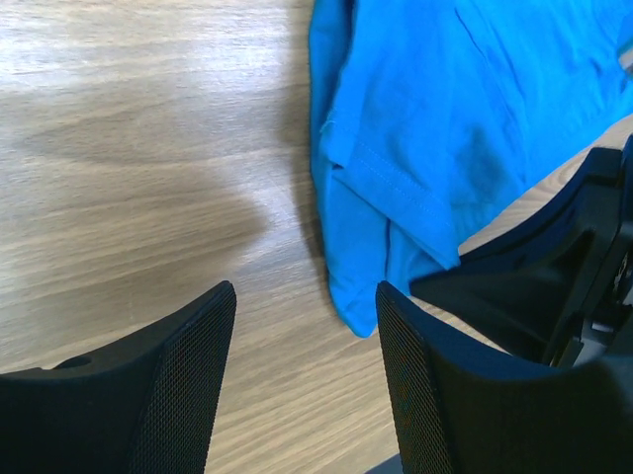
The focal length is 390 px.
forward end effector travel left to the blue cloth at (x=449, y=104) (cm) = 10.1
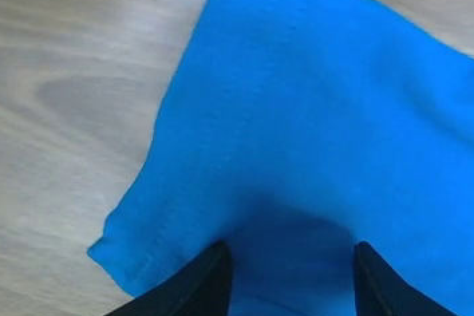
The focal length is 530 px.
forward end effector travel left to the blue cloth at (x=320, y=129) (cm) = 2.0
